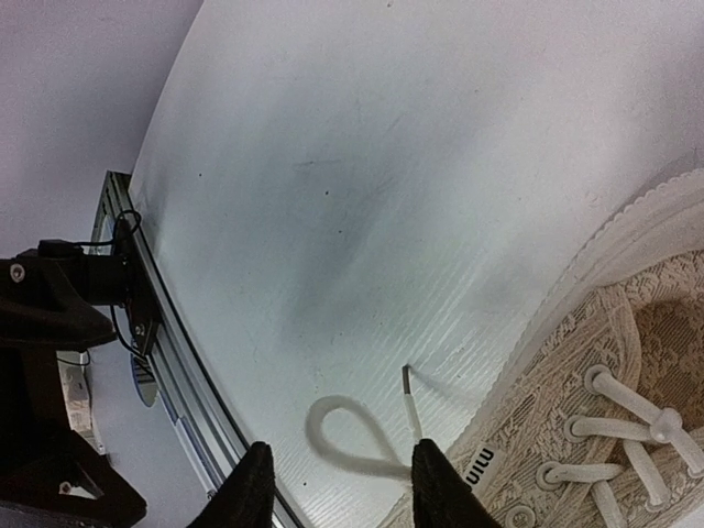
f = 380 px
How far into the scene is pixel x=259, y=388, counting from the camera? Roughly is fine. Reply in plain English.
In this image, the depth of pixel x=259, y=388 is roughly 27 cm.
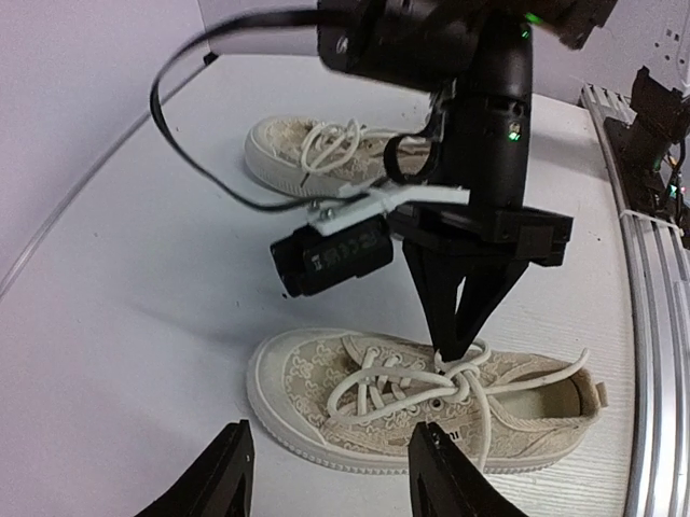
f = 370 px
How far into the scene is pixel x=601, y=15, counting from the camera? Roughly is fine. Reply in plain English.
In this image, the depth of pixel x=601, y=15 is roughly 12 cm.
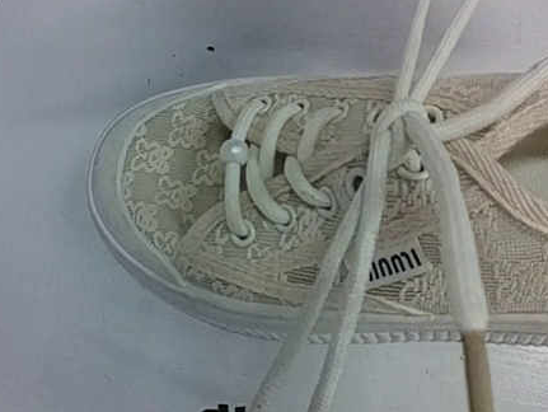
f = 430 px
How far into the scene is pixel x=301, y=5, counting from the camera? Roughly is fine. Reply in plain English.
In this image, the depth of pixel x=301, y=5 is roughly 22 cm.
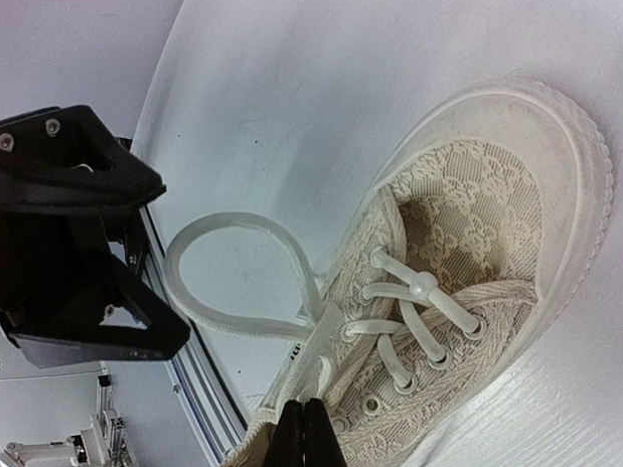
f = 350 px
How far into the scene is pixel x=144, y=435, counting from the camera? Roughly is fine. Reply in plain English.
In this image, the depth of pixel x=144, y=435 is roughly 50 cm.
